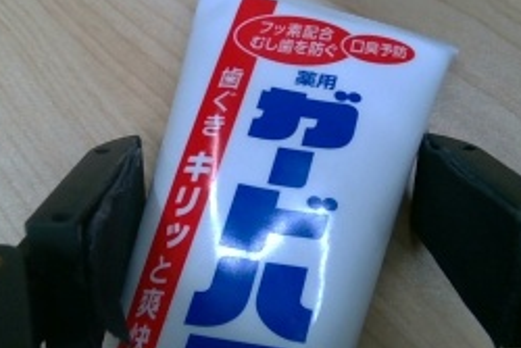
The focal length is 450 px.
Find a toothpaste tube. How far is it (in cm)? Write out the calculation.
Pixel: (309, 82)
Endpoints: (154, 178), (385, 241)
Size in pixels = sqrt((385 - 154)**2 + (241 - 178)**2) = 239 px
Actual size ~ 4.4 cm
Distance from the camera = focal length * actual size / size in pixels = 450 * 4.4 / 239 = 8.3 cm
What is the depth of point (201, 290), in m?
0.075
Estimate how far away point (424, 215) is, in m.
0.087
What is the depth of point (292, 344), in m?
0.073
